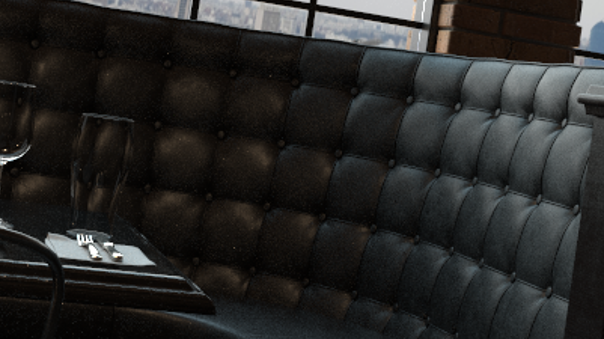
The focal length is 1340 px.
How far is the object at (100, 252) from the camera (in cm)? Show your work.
Endpoints: (45, 244), (144, 254)
Physical span ≈ 15.9 cm
Span in the image = √((144 − 45)² + (254 − 244)²) = 100 px
Distance = focal length × physical span / span in the image = 1340 × 15.9 / 100 = 213.1 cm
